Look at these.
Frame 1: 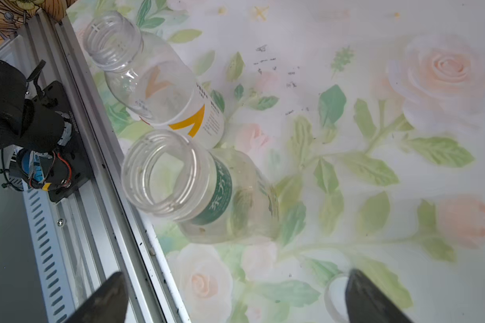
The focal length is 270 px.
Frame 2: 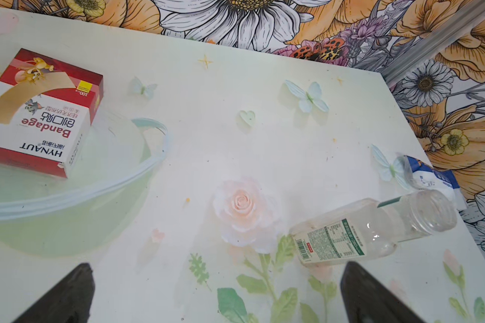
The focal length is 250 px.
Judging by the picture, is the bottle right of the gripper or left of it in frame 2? right
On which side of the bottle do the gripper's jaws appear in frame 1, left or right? right
